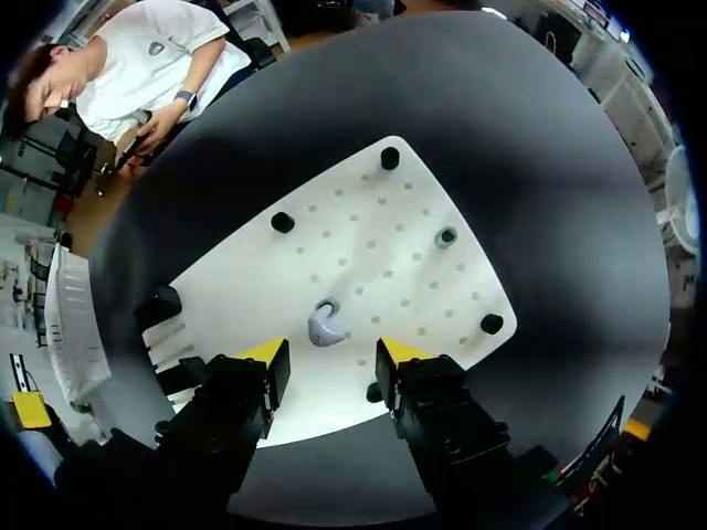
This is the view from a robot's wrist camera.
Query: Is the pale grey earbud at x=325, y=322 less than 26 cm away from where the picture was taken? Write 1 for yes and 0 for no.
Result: 1
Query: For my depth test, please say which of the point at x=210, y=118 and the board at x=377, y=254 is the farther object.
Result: The point at x=210, y=118.
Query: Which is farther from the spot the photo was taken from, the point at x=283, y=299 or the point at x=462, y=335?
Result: The point at x=283, y=299.
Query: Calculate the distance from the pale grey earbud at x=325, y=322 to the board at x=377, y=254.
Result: 5.2 cm.
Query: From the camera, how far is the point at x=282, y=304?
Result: 14.4 cm.
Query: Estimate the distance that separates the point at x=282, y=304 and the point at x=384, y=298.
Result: 6.4 cm.
